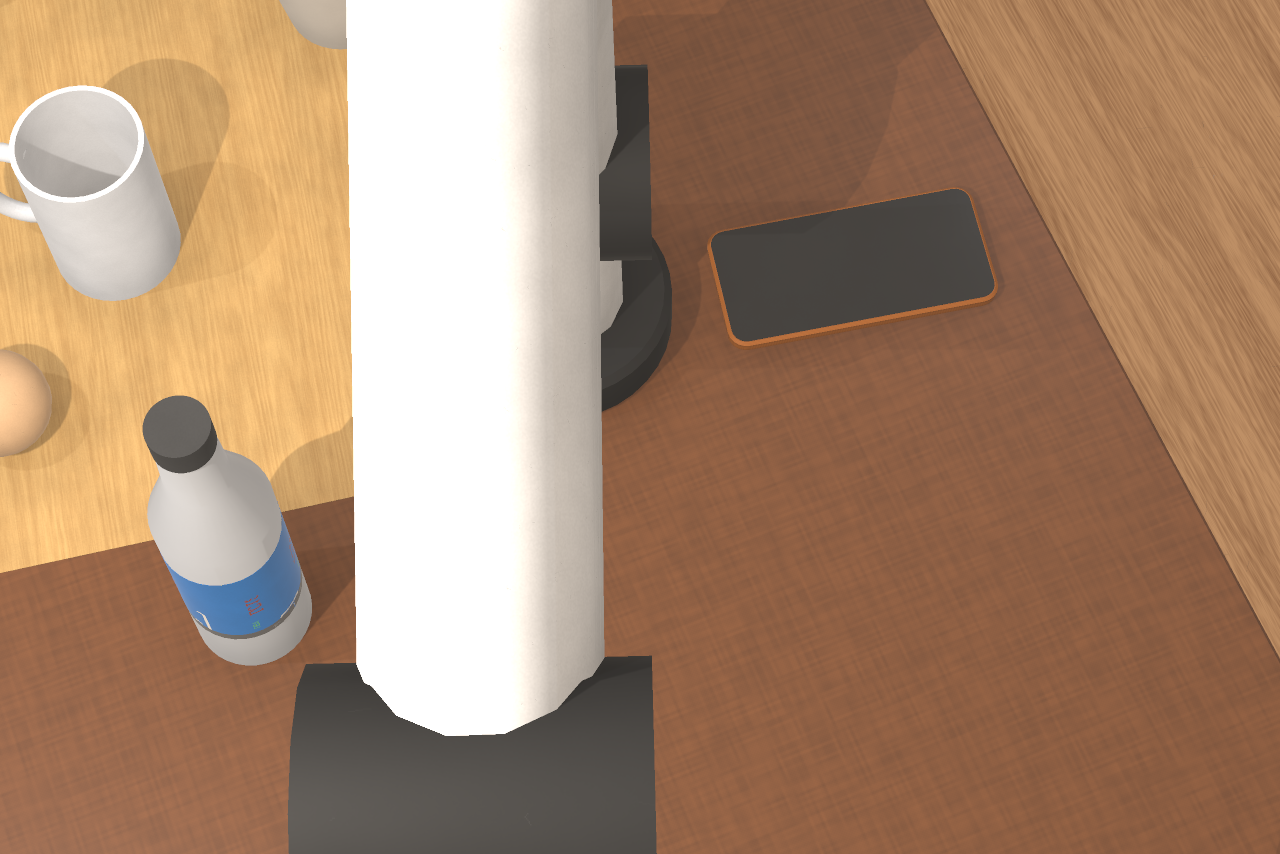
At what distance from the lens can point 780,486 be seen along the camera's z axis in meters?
1.369

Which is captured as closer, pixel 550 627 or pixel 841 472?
pixel 550 627

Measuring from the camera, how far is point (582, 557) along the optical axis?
742mm

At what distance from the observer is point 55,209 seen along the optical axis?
1328 mm

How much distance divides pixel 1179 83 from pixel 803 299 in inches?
48.55

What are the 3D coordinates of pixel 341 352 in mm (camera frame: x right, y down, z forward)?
(-161, -40, 1404)

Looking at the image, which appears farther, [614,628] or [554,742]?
[614,628]

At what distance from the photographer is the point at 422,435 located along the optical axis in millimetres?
726

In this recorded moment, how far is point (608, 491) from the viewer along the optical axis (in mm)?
1369

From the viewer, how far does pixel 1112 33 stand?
2.552m

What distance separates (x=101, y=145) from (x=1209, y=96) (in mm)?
1415

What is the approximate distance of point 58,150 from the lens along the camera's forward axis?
1.385 metres

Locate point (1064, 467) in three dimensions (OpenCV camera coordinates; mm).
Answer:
(224, 21, 1371)

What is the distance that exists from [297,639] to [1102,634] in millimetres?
413

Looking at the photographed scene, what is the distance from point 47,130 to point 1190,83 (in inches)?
57.09

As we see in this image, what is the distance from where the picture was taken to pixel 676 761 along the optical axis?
4.289 feet

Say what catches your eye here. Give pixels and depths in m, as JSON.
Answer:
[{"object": "phone", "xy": [851, 268], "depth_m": 1.412}]

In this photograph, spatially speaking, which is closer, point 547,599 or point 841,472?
point 547,599
